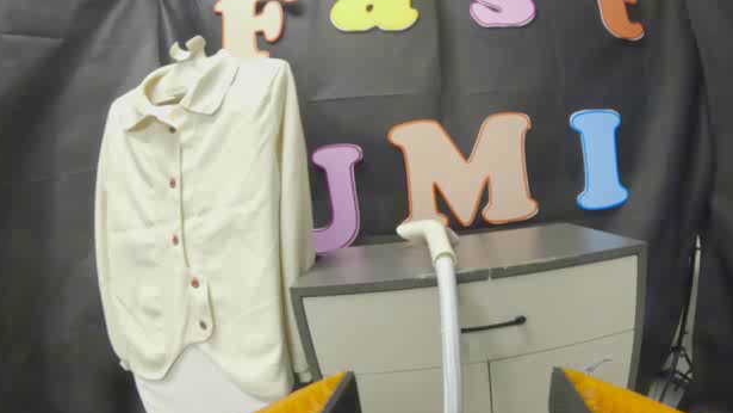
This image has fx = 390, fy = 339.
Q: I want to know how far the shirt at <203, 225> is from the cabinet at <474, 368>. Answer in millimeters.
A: approximately 491 mm
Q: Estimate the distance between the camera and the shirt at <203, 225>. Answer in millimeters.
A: approximately 592 mm
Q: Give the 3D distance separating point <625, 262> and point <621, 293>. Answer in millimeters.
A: approximately 59 mm
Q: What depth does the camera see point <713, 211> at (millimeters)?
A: approximately 873 mm
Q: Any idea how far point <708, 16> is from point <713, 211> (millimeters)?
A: approximately 778 mm
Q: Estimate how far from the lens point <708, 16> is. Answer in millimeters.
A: approximately 750 mm
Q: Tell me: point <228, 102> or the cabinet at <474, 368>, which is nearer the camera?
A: the cabinet at <474, 368>
